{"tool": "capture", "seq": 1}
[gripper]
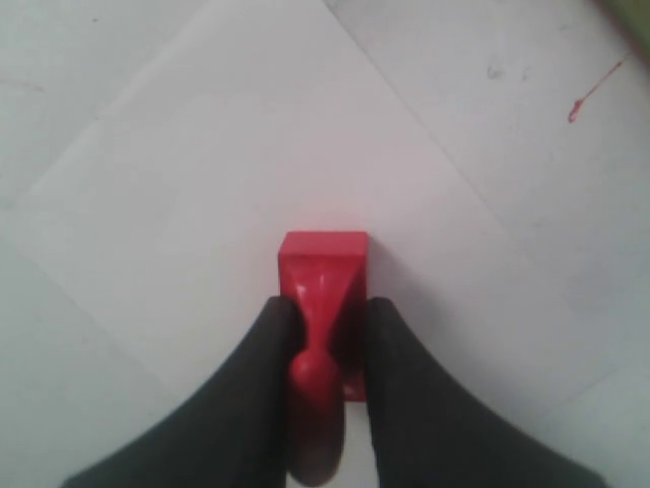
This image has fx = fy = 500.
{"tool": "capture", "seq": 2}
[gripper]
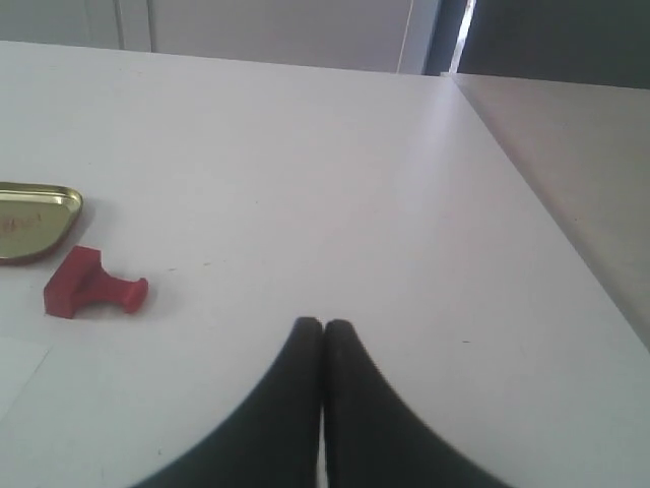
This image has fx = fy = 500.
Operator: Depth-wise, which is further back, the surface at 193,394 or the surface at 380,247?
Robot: The surface at 380,247.
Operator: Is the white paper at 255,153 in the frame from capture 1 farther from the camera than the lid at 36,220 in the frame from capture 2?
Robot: No.
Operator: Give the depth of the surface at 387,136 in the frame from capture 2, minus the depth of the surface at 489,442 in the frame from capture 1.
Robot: 48.4 cm.
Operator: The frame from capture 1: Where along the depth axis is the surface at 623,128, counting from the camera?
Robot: 11.0 cm.
